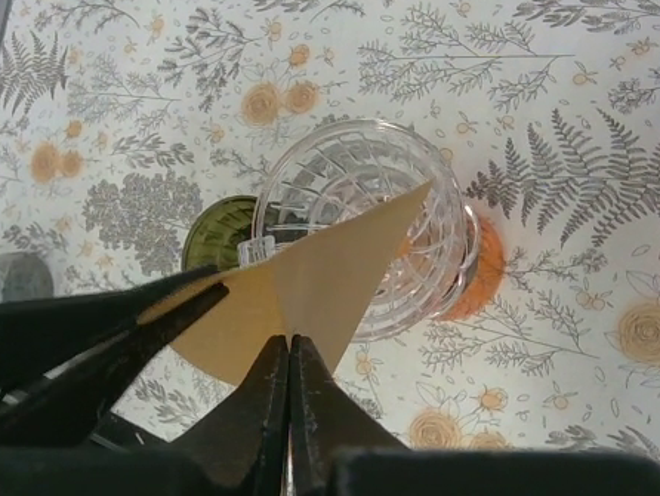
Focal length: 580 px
The distance between the lens and the surface at (237, 37) is 55.5 centimeters.
From the dripper near (355, 148) to the tan paper coffee filter near (304, 293) it is 13.3 centimeters.
As the crow flies, the surface at (237, 37) to the surface at (9, 71) is 31.6 centimeters.
The surface at (243, 148) and the surface at (212, 111) are 5.3 centimeters apart.
The camera is separated from the tan paper coffee filter near (304, 293) by 17.5 centimeters.
From the viewpoint of this photo, the dripper near (355, 148) is 29.0 centimeters away.
The range from the camera to the surface at (406, 333) is 47.2 centimeters.
